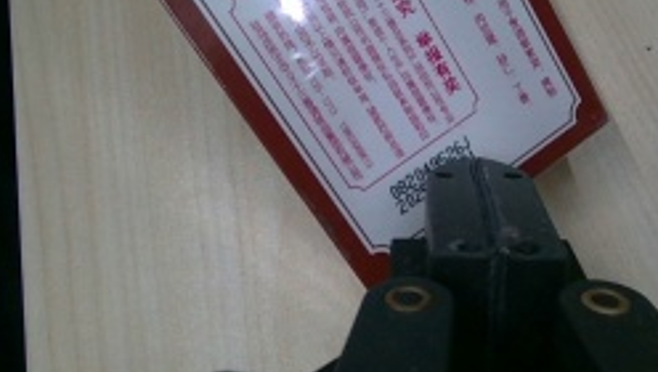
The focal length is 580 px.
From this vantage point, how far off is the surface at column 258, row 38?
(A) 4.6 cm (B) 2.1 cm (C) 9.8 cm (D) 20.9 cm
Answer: (C) 9.8 cm
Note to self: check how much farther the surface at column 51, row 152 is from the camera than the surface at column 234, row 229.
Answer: 2.2 cm.
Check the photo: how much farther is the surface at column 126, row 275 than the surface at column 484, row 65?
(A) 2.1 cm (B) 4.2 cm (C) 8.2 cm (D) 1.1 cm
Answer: (B) 4.2 cm
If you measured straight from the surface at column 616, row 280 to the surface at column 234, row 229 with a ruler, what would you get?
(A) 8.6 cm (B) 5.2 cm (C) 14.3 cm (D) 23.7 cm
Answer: (A) 8.6 cm
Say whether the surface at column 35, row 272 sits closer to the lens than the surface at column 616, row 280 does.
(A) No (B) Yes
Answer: (A) No
